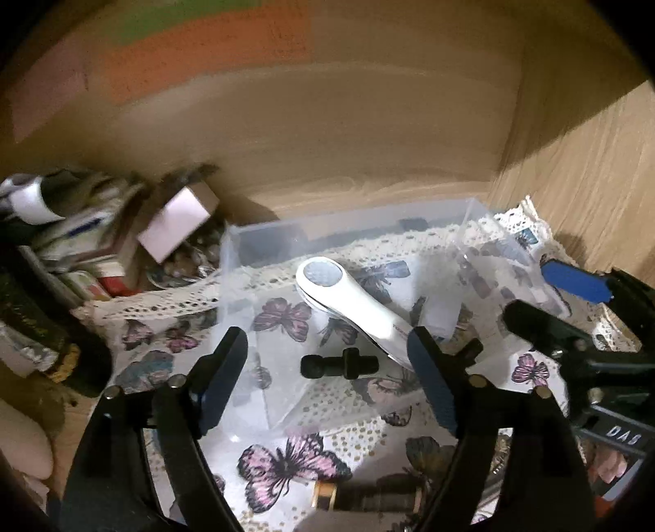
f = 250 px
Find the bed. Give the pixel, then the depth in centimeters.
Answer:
I don't see any bed in this image.
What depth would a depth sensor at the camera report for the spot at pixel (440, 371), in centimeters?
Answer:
roughly 7.7 centimetres
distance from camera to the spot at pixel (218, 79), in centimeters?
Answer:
roughly 17.2 centimetres
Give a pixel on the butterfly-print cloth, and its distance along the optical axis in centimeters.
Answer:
(287, 458), 13.8 centimetres
